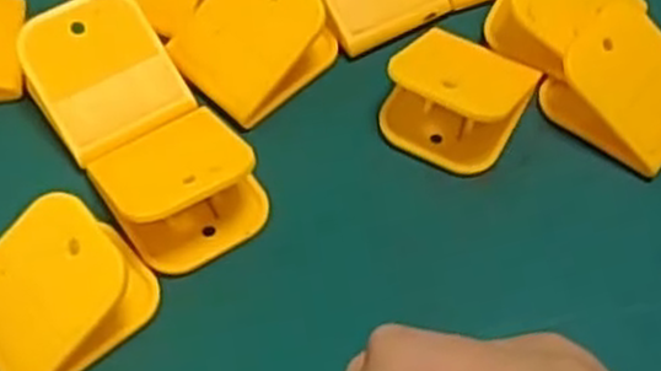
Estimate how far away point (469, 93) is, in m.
0.33
